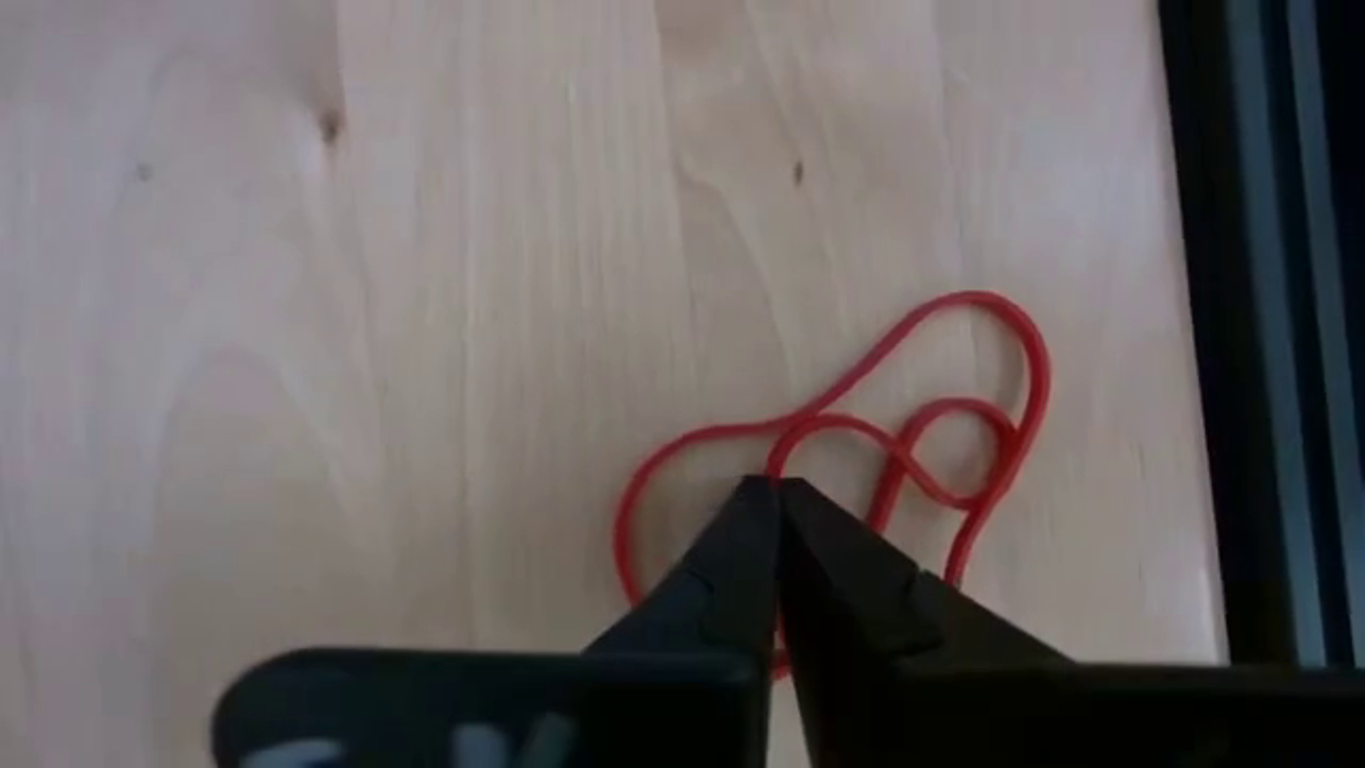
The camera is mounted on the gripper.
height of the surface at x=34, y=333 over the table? 0.0 cm
